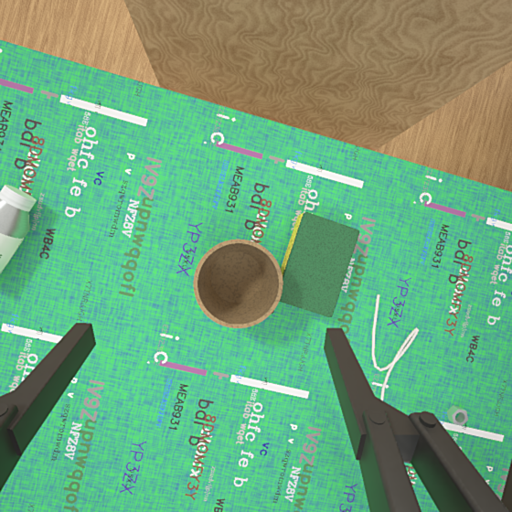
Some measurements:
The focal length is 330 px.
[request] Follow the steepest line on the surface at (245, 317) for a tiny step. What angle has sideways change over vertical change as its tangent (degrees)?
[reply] roughly 3 deg
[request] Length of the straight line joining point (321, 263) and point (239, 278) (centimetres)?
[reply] roughly 9.6 cm
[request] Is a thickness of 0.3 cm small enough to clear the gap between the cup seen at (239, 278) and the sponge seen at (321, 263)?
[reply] yes
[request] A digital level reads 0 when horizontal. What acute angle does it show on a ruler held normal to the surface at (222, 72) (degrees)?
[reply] roughly 0 deg
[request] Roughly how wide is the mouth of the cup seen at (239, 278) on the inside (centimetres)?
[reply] roughly 7.7 cm
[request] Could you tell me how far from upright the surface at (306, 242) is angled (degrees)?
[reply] roughly 90 deg
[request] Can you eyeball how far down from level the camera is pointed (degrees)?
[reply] roughly 85 deg
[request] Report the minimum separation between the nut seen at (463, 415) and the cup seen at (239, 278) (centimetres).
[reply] roughly 27.5 cm
